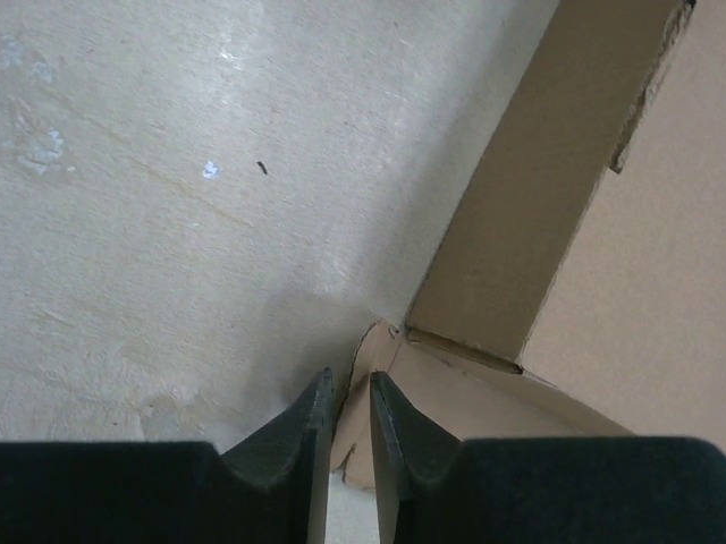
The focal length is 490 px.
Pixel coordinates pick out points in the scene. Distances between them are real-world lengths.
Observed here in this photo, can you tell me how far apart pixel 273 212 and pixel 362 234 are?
3.3cm

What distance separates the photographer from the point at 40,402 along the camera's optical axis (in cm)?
14.0

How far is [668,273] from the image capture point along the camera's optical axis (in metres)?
0.149

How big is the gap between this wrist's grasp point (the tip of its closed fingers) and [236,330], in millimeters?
42

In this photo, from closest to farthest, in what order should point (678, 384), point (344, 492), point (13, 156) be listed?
point (13, 156)
point (678, 384)
point (344, 492)

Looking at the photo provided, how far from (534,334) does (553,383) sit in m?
0.016

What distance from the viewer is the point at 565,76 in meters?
0.174

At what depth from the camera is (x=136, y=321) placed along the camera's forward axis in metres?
0.149

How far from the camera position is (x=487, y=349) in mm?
140

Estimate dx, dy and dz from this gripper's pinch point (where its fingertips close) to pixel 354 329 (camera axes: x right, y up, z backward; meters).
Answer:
(0.000, 0.007, -0.031)

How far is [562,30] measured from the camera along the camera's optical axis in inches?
7.52

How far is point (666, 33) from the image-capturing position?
0.145 meters

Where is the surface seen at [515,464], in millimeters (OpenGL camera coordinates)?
(11, -13, -34)

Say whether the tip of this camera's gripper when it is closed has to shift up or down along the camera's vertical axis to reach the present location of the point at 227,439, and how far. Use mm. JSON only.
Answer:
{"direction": "down", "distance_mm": 28}

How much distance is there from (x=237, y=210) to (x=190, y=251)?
0.065ft

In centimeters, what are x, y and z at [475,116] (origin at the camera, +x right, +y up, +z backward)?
(4.3, 6.0, -19.1)

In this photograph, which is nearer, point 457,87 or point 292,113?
point 292,113

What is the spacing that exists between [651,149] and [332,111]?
0.099 metres

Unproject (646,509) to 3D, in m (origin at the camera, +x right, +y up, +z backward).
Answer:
(0.018, -0.015, -0.032)

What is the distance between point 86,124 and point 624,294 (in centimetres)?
16.2

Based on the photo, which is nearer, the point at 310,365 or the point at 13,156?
the point at 13,156

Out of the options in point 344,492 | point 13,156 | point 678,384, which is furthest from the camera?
point 344,492

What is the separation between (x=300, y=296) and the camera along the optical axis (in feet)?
0.554

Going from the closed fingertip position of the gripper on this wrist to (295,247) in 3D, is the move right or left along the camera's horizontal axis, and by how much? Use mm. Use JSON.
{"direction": "left", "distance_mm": 20}

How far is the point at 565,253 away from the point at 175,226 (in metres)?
0.114

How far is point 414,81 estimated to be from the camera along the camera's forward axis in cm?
17.9

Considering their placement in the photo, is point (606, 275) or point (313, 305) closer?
point (606, 275)
